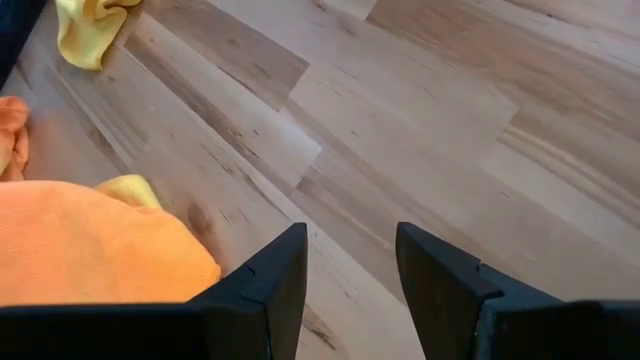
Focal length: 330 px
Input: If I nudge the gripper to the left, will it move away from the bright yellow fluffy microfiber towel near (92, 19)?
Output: no
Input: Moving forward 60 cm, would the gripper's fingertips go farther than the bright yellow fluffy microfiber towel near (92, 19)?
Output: yes
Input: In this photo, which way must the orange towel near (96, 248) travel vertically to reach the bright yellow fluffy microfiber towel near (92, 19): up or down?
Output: up
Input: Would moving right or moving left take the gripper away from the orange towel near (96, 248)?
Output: right
